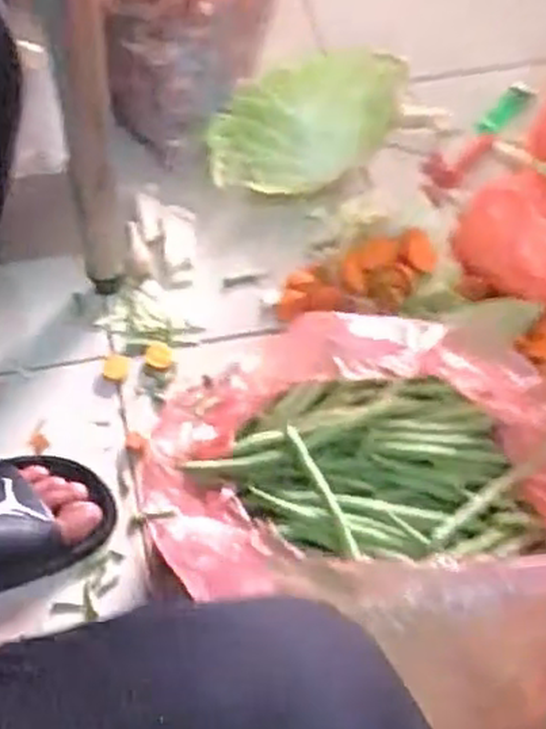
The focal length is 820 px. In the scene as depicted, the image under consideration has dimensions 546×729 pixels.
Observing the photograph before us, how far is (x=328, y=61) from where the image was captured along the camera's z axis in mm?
873

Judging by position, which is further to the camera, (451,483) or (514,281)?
(514,281)

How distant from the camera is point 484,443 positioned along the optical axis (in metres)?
0.62

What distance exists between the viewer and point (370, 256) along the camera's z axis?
2.730 ft

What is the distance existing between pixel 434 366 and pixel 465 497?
9.8cm

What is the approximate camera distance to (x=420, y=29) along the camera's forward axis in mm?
1470

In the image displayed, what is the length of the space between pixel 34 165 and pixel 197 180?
235mm

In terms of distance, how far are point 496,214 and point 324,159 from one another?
207 mm

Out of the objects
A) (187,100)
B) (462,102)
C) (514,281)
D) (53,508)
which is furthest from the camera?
(462,102)

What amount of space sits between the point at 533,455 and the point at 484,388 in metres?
0.06

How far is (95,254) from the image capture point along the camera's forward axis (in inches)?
32.13

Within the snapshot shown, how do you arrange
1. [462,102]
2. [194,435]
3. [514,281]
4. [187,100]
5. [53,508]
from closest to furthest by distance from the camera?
[194,435], [53,508], [514,281], [187,100], [462,102]

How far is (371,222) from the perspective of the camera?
2.730 ft

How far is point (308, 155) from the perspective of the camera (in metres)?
0.93

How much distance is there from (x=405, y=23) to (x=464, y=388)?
1.01 m

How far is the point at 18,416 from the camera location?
29.17 inches

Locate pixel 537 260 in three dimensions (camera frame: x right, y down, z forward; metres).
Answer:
(0.223, -0.087, 0.765)

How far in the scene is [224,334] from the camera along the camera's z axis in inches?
32.24

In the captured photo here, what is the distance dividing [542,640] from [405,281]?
41.0 centimetres

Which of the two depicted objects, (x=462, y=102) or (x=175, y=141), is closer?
(x=175, y=141)

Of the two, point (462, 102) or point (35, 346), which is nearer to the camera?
point (35, 346)

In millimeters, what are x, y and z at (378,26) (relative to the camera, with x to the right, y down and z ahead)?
(165, -554, 1456)

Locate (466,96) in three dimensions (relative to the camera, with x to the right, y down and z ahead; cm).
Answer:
(21.9, -31.0, 104.1)
